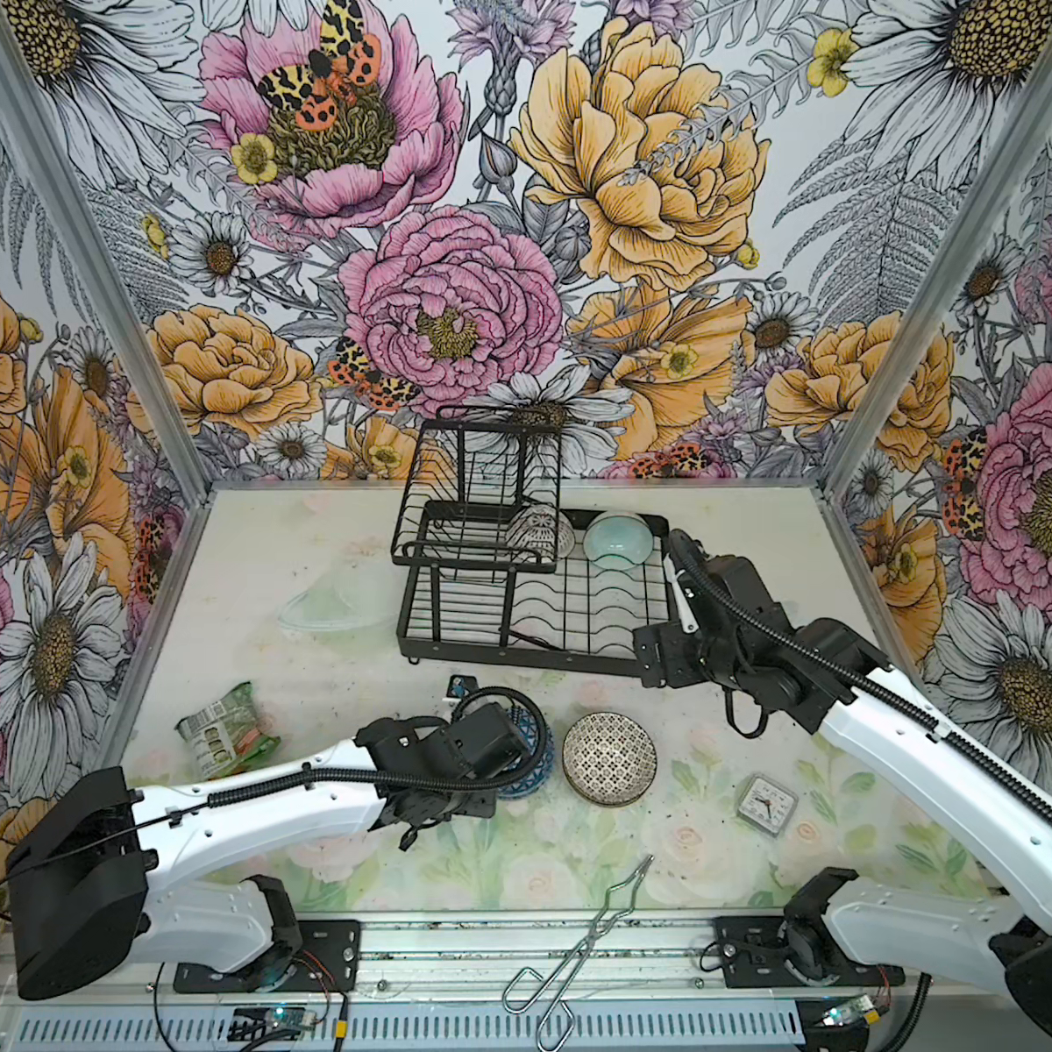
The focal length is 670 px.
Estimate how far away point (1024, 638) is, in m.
0.842
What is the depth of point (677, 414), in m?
1.162
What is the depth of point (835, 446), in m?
1.228
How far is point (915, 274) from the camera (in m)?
0.974
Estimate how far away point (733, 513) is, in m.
1.218
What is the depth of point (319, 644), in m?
1.029
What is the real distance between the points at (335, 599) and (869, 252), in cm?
94.9
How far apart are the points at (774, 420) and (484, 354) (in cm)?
53.0
